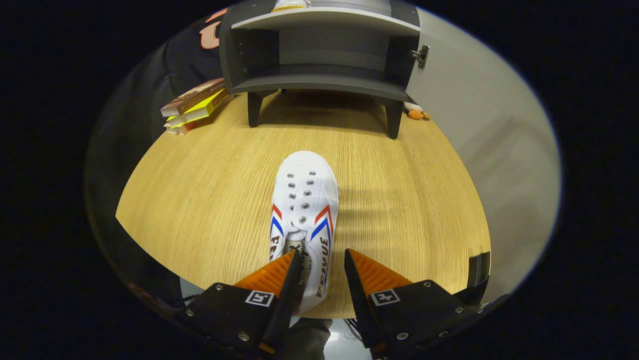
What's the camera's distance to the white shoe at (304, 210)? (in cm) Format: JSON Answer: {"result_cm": 15.8}
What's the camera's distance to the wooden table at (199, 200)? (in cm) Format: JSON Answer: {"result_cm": 20.4}
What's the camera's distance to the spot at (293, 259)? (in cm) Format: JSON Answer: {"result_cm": 12.1}
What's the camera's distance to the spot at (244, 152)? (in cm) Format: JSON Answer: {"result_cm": 26.3}
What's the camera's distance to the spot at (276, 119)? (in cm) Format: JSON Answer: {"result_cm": 32.1}
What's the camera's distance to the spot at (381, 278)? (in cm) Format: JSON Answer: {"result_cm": 8.8}
